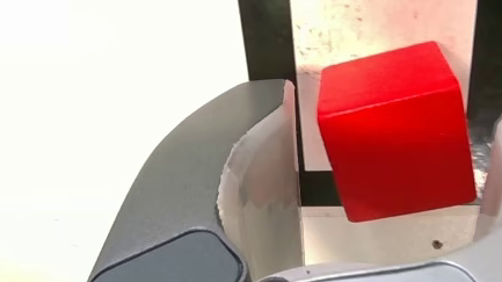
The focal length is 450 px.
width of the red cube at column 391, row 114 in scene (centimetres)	4.0
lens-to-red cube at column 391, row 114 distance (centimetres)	12.8
